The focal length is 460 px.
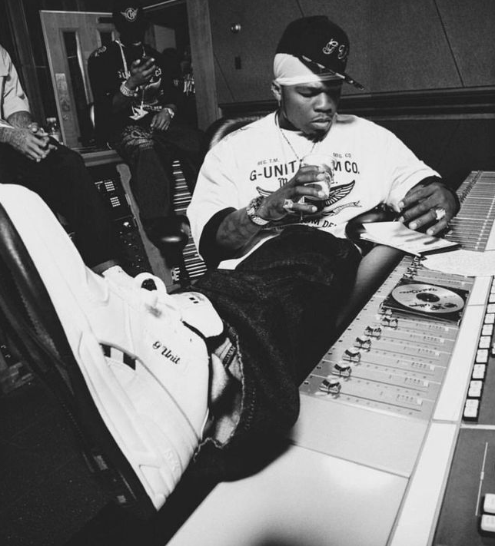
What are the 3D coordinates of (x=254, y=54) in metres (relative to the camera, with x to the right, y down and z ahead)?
(0.06, -1.71, 3.56)

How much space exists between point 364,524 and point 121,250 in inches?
94.3

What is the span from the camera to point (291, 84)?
1.46 meters

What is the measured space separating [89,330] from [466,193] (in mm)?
1624

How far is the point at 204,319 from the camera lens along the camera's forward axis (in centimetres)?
74

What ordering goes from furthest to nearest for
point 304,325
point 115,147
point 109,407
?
point 115,147 > point 304,325 > point 109,407

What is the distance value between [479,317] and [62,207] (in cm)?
216

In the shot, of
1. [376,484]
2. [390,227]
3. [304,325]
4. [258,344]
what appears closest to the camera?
[376,484]

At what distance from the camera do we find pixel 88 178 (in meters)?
2.41

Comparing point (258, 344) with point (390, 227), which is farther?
point (390, 227)

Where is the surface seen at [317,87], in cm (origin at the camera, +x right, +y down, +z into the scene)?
(22, -59, 145)

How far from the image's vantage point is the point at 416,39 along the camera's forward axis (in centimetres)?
283

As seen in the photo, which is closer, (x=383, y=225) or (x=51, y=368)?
(x=51, y=368)

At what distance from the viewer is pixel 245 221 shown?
132 centimetres

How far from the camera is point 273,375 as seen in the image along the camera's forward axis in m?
0.66

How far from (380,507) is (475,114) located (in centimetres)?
287

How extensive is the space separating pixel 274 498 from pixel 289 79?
1.29 metres

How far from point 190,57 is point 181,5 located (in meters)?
0.44

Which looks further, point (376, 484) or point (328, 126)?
point (328, 126)

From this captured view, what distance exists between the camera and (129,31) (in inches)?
129

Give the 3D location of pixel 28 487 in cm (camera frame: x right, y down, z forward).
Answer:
(-74, 73, 158)

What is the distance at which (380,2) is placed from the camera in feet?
9.48

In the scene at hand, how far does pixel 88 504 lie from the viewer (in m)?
1.49
